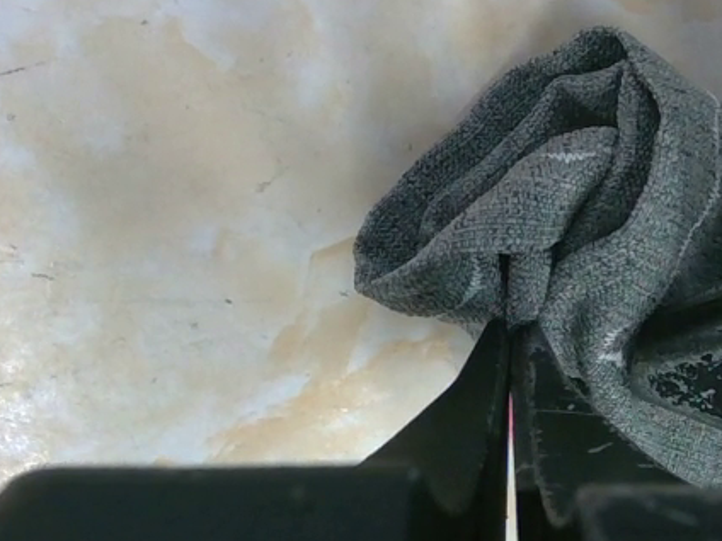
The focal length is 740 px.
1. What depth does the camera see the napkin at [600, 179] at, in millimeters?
130 millimeters.
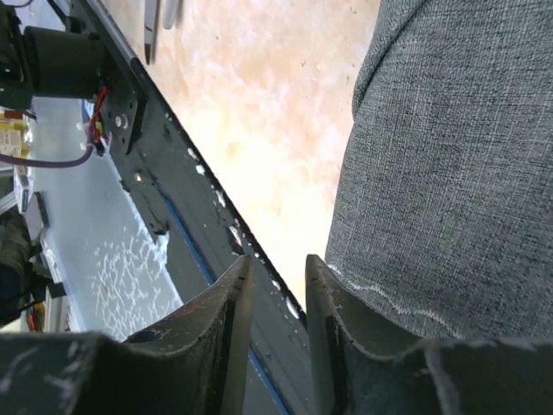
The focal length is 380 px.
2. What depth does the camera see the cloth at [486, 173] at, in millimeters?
116 millimeters.
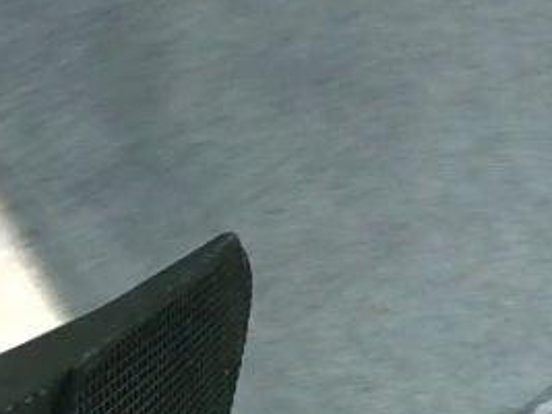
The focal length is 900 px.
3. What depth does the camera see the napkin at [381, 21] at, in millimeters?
243 millimeters.
